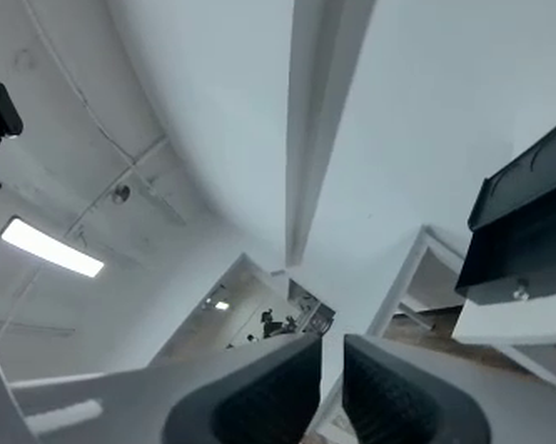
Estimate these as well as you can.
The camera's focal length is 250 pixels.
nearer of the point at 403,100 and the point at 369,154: the point at 403,100
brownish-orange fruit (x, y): no brownish-orange fruit visible
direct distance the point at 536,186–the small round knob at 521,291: 14.8 centimeters
